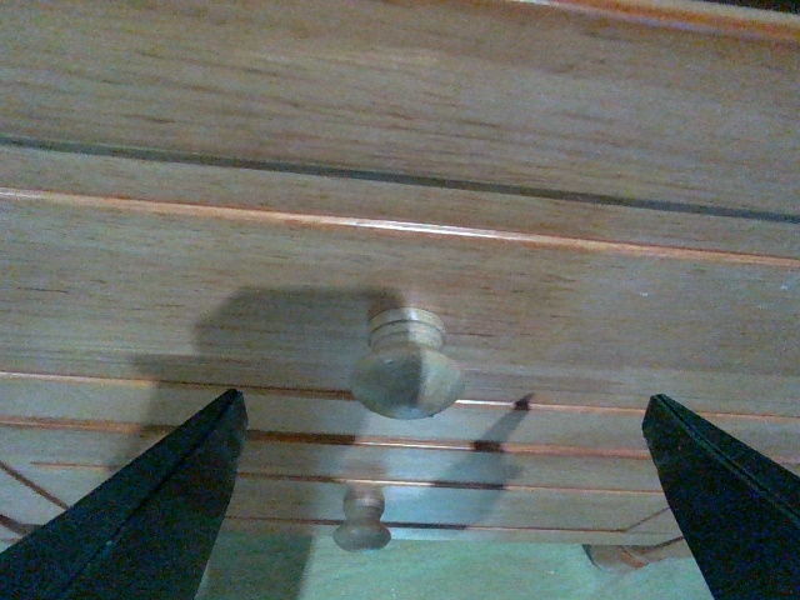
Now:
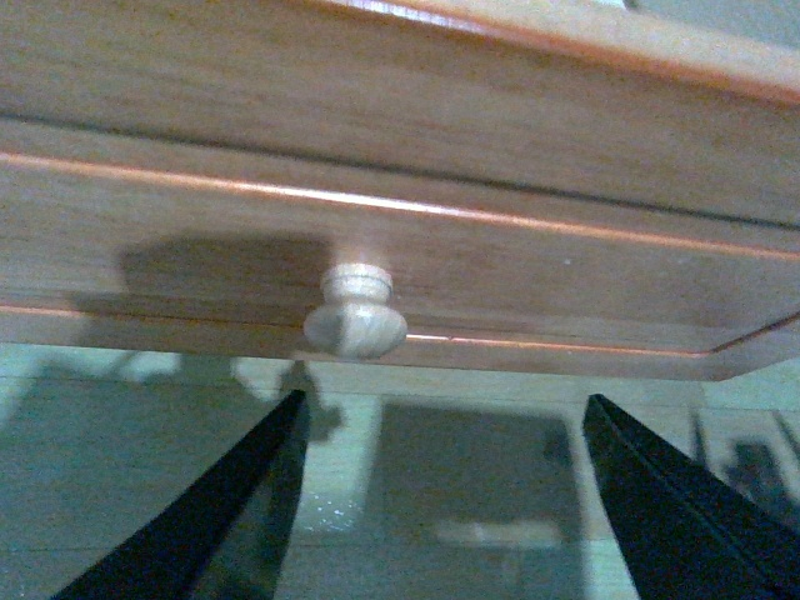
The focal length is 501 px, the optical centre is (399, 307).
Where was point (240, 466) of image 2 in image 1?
on the gripper
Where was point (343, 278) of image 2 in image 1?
moved
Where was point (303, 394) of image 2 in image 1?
on the gripper
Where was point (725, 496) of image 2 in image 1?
on the gripper
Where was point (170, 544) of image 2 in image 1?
on the gripper
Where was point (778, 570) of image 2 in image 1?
on the gripper
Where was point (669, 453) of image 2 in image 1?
on the gripper
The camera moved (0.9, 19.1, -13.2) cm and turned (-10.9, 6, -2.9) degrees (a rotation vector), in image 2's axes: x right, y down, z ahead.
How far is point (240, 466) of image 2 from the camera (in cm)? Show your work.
Match in image 1: it moves with the camera, so can't triangulate
Estimated depth ~ 7.5 cm
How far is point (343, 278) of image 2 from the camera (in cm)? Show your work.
Match in image 1: it moved, so can't triangulate
Estimated depth ~ 10.4 cm
